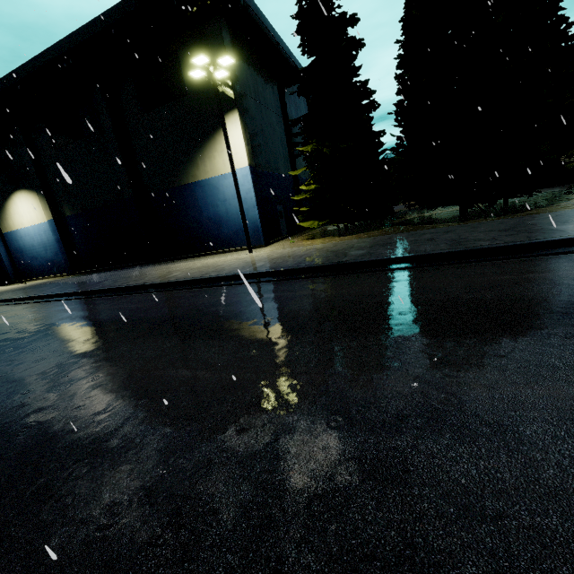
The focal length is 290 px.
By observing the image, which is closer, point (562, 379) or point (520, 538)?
point (520, 538)

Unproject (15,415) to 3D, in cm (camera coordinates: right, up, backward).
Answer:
(-381, -181, -403)

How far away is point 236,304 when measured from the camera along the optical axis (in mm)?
7469

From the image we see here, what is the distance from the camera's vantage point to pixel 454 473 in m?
2.08

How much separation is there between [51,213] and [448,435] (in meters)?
33.1

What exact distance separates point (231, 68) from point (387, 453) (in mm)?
21034

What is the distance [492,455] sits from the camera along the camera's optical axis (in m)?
2.17

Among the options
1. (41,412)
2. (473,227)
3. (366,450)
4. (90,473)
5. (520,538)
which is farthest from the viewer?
(473,227)

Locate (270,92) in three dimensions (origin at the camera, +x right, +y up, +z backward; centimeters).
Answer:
(-137, 1608, -2377)

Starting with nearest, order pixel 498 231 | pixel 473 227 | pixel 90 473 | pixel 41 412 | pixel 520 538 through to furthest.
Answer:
pixel 520 538 < pixel 90 473 < pixel 41 412 < pixel 498 231 < pixel 473 227

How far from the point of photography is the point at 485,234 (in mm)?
9016

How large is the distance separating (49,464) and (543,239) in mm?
10097

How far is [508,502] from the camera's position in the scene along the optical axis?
184 centimetres

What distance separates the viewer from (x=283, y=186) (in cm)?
2495

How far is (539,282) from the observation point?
17.0ft

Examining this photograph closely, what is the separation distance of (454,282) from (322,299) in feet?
9.19

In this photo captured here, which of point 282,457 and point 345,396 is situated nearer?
point 282,457

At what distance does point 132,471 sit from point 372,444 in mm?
2207

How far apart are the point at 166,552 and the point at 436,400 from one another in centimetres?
254

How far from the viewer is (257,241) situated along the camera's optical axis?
63.9ft

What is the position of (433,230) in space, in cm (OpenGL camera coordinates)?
(610, 237, -1194)

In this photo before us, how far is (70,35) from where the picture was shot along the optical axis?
19.2 m

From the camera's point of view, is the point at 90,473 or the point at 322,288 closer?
the point at 90,473
